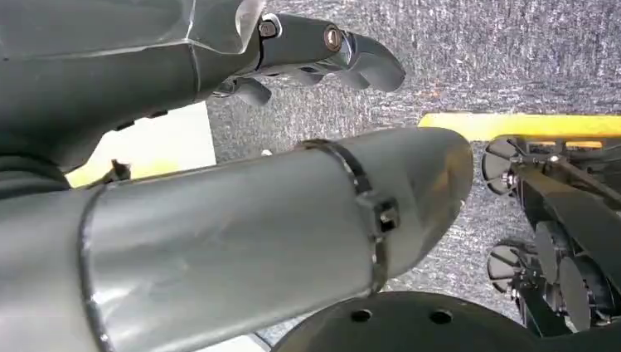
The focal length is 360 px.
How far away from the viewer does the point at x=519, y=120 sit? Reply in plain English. About 48.2 centimetres.
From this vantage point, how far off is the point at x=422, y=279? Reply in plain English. Somewhere near 67.5 centimetres.
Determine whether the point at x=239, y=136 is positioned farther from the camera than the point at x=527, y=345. yep
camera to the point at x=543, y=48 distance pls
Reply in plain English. 44.3 centimetres.
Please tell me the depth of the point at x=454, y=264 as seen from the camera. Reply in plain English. Roughly 61.7 centimetres.
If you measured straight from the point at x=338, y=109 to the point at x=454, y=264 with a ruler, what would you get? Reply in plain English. Around 34.3 centimetres, point to point.
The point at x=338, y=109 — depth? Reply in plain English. Looks like 67.7 centimetres.
